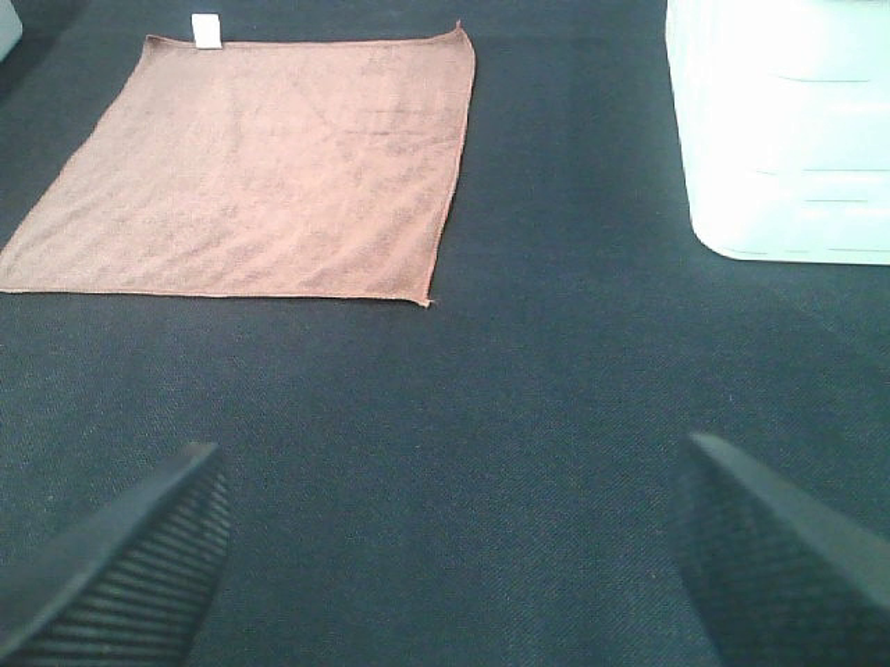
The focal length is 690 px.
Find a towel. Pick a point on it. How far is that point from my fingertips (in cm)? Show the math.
Where the fingertips would meet: at (446, 490), depth ≈ 12.0 cm
Towel: at (248, 167), depth ≈ 56.9 cm
Ahead = object depth − fingertip depth = 56.9 − 12.0 = 44.9 cm
Right of the fingertips ≈ -16.1 cm
Down from the fingertips ≈ -14.7 cm
Distance = √(ahead² + right² + down²) = √(44.9² + (-16.1)² + (-14.7)²) = 49.9 cm
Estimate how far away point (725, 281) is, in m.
0.463
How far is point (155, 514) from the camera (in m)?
0.092
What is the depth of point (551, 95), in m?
0.608
